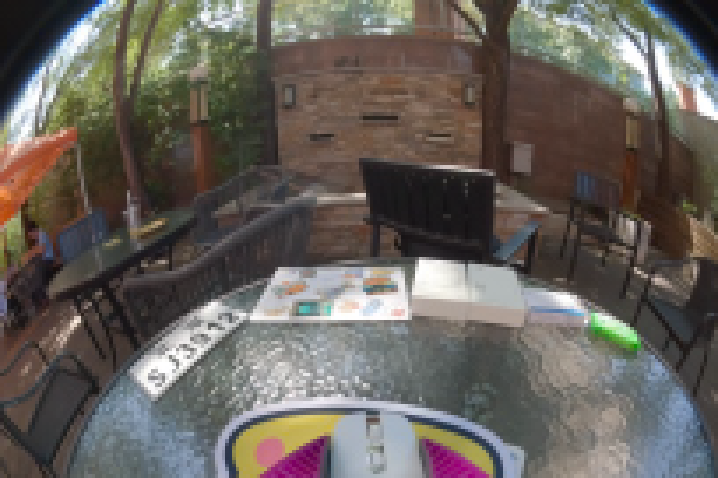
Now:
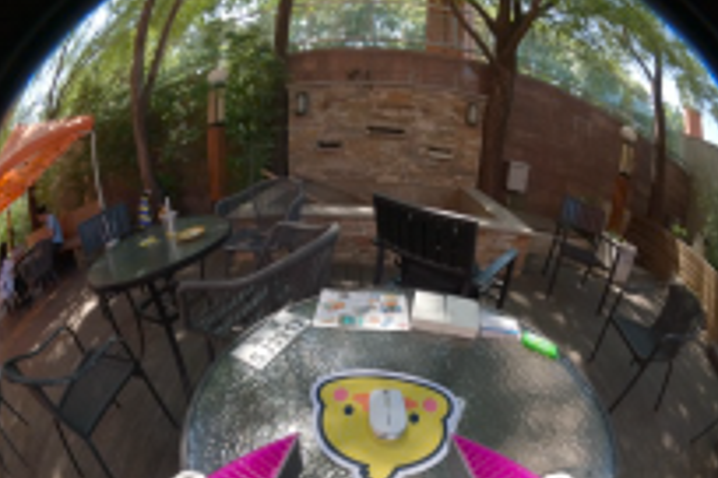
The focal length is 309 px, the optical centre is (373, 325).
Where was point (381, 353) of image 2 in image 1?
[359, 362]
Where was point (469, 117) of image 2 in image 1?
[467, 98]
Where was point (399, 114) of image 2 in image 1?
[392, 99]
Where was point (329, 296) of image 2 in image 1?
[285, 277]
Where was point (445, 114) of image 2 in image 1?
[440, 96]
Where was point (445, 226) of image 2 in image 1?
[453, 187]
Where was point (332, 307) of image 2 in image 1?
[286, 291]
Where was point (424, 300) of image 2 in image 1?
[432, 270]
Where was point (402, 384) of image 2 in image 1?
hidden
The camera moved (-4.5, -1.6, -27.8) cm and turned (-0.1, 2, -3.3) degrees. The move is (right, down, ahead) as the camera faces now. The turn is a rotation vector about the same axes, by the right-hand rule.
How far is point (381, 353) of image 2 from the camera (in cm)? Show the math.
Same point in image 1: (359, 362)
Lens distortion: small
With the camera's turn undone = (359, 362) rotated by (0.1, -2, 3.3) degrees = (346, 360)
Shift in x = 346 - 381 = -35 px
Pixels from centre = 346 - 373 = -27 px
Depth = (focal length * move right - pixels from centre * move ahead) / shift = (309 * (-4.5) - (-27) * (-27.8)) / (-35) = (-1390.5 - 750.6) / (-35) = -2141.1 / (-35) = 61.2 cm
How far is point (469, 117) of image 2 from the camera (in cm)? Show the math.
Same point in image 1: (467, 98)
Lens distortion: too large to triangulate
Depth by eye: about 318.9 cm
